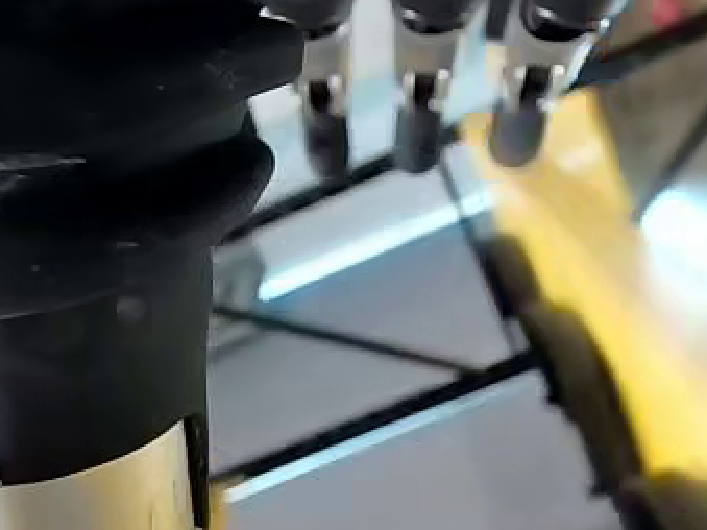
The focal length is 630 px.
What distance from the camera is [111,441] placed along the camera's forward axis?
6.2cm

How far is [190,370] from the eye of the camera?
0.067 metres

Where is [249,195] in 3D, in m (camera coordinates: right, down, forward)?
(-0.011, -0.007, 0.065)

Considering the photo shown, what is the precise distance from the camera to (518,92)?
0.151m

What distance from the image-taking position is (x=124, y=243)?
5.4 centimetres

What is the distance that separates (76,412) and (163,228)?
0.063 ft

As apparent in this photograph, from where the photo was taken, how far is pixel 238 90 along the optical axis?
58mm

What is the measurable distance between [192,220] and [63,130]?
14 mm

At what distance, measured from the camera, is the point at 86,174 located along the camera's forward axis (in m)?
0.053

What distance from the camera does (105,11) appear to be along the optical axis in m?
0.048

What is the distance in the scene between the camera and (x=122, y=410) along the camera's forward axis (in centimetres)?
6.1

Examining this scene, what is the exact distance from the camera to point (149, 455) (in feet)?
0.214

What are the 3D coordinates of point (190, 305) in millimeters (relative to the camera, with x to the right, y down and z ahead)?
(-16, 4, 64)

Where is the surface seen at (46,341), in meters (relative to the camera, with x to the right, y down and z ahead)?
(-0.027, 0.007, 0.055)
